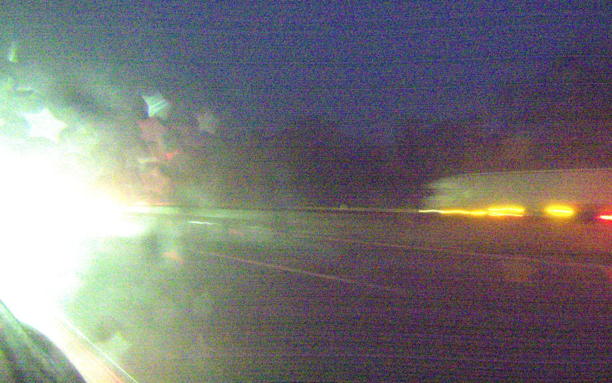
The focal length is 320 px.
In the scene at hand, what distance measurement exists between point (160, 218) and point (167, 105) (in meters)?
20.3

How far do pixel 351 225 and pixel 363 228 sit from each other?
0.49 meters

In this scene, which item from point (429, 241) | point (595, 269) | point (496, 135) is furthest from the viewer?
point (496, 135)

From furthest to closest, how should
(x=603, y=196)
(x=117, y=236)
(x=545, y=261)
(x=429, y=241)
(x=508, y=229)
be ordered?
1. (x=603, y=196)
2. (x=117, y=236)
3. (x=429, y=241)
4. (x=508, y=229)
5. (x=545, y=261)

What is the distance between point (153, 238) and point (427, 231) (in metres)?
9.09

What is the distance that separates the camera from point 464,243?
853cm

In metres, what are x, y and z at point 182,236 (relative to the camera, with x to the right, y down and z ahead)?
(-4.34, 1.63, 11.62)

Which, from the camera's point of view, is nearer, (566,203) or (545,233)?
(545,233)

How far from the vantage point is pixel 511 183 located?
991 inches

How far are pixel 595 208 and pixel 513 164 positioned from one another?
5720mm

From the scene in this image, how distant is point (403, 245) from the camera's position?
9237mm

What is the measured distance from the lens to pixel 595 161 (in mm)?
21952

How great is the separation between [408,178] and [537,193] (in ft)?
110

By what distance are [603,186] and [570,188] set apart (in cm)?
174

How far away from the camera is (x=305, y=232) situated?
12085 mm

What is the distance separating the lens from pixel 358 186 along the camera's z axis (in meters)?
56.1

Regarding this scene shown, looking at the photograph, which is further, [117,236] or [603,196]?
[603,196]

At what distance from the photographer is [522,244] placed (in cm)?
767

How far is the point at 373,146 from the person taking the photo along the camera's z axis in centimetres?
6883

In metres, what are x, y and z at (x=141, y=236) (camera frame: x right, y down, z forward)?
(-5.91, 1.67, 11.77)

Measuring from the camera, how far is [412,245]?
9213 millimetres

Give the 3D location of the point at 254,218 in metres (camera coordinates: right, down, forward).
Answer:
(-2.10, 1.23, 14.37)

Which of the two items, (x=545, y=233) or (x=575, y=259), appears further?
(x=545, y=233)
